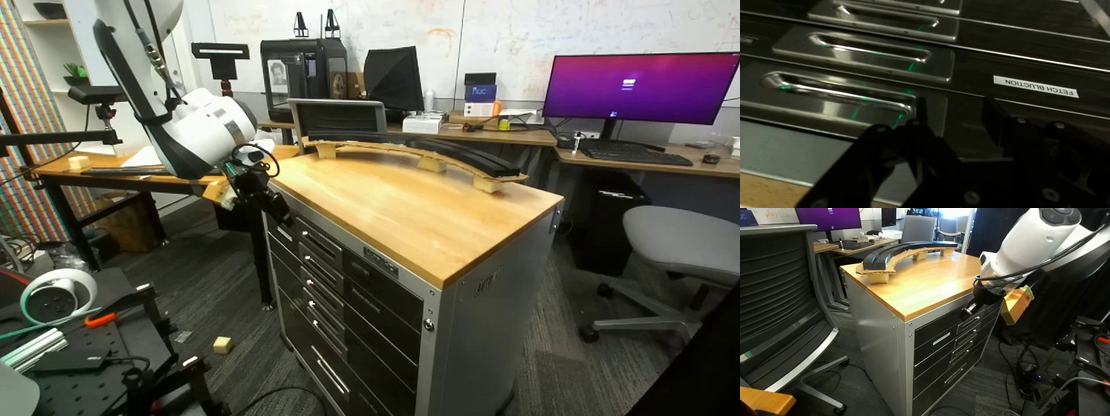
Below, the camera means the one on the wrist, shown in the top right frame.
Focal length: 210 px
1. Looking at this photo, what's the depth of the spot at pixel (761, 184) in centimetres? A rough figure will do.
15 centimetres.
2. Judge whether the spot at pixel (775, 183) lies more than 24 centimetres away from the camera.
no
3. Tell me how far into the scene the spot at pixel (780, 194) sits, measured from the camera. Answer in centimetres. A rough figure will do.
Estimated at 15 centimetres.
4. The spot at pixel (761, 184) from the spot at pixel (775, 183), distance in centimetres? A rough figure will do.
approx 1 centimetre
